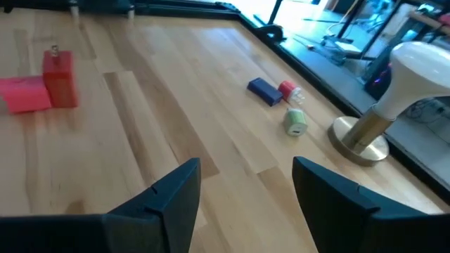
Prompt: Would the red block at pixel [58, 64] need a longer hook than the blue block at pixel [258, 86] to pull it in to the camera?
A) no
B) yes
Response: A) no

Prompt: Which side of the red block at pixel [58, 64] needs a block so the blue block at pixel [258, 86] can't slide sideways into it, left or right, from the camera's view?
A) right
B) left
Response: A) right

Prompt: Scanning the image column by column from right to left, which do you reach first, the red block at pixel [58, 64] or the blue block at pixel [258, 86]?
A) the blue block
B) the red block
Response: A) the blue block

